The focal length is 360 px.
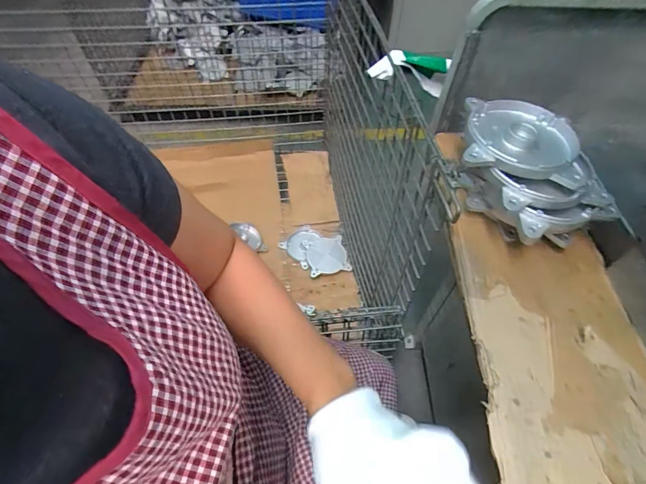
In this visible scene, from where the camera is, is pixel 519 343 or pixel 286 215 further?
pixel 286 215

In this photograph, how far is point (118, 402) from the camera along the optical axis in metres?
0.185

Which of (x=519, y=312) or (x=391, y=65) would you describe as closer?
(x=519, y=312)

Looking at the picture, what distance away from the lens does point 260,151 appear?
59.33 inches

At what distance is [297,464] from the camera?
1.464ft

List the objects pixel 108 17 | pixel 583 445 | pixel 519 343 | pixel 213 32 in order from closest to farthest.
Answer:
pixel 583 445, pixel 519 343, pixel 108 17, pixel 213 32

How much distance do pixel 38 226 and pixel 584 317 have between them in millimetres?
550

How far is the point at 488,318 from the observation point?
0.450 meters

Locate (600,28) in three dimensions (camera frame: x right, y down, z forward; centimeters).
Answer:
(40.0, -30.8, 52.4)

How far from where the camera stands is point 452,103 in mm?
608

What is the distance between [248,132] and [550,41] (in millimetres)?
1136

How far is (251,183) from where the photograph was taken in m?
1.468

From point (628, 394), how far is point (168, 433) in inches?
18.95

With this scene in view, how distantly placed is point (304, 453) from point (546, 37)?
68.0 centimetres

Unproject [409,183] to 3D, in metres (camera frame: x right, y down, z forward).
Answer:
(0.157, -0.105, 0.657)

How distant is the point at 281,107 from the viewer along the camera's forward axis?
150.0 cm

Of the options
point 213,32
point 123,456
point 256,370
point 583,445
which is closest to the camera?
point 123,456

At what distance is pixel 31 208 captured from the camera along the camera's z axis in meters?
0.174

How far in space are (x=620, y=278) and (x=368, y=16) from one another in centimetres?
63.8

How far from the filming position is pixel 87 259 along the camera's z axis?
191 mm

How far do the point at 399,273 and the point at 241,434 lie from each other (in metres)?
0.493

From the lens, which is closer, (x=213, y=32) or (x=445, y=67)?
(x=445, y=67)

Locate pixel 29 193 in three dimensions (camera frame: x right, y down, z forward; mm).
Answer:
(-141, -23, 175)
